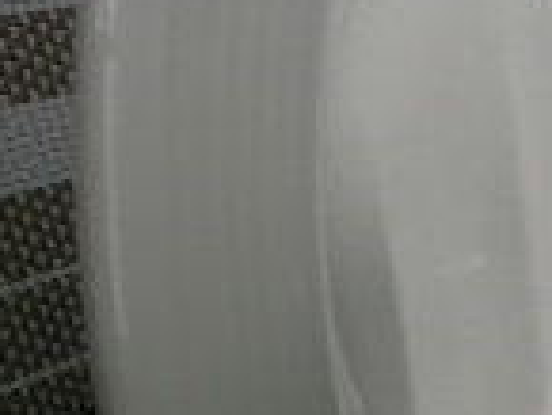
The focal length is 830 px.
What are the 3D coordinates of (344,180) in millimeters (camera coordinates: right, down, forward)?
(12, -4, 137)

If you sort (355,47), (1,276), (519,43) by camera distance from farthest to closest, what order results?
(519,43) > (355,47) > (1,276)

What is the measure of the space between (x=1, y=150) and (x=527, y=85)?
97mm

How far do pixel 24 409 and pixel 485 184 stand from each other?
0.291 feet

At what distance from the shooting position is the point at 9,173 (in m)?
0.116

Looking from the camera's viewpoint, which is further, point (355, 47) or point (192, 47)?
point (355, 47)

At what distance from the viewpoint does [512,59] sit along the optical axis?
15.7 centimetres

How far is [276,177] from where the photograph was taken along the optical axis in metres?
0.076

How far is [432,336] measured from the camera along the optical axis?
0.149 m

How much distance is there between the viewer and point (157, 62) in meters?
0.070

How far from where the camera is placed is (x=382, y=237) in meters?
0.142

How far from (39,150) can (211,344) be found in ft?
0.180

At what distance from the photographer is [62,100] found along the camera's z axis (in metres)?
0.119

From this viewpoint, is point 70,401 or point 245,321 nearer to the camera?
point 245,321

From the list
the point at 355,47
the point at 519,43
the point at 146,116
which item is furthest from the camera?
the point at 519,43

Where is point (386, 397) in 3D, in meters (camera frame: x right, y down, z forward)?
(0.019, 0.032, 0.136)

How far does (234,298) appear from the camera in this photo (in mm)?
74

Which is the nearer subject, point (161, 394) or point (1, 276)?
point (161, 394)

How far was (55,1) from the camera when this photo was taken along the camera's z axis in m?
0.118

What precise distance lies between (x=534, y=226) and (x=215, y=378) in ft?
0.352

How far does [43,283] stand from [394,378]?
59 millimetres

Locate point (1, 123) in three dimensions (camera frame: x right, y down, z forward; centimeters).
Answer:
(-3.5, -1.1, 11.5)

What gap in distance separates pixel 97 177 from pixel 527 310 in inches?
4.60
